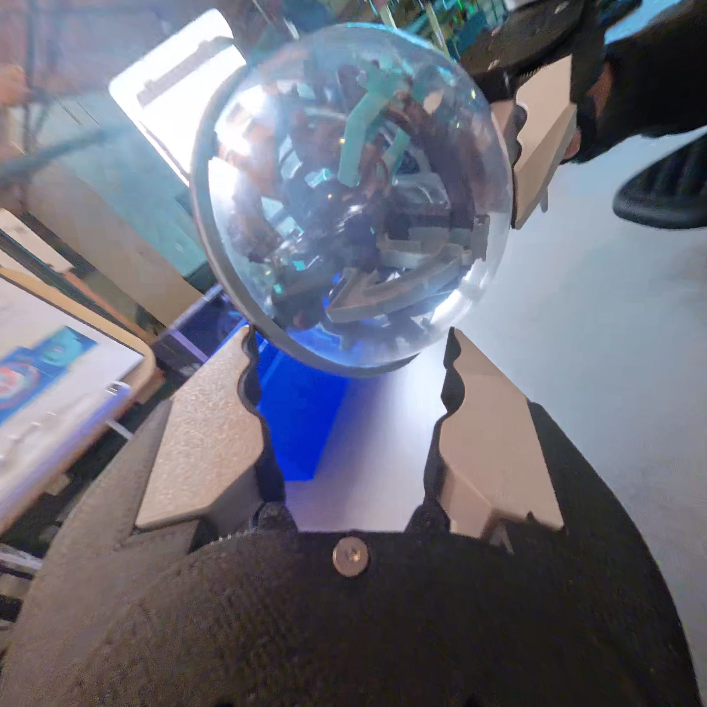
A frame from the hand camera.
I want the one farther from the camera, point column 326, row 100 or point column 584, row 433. Point column 584, row 433
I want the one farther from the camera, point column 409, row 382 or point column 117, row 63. Point column 117, row 63
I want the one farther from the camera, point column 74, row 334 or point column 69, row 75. Point column 69, row 75
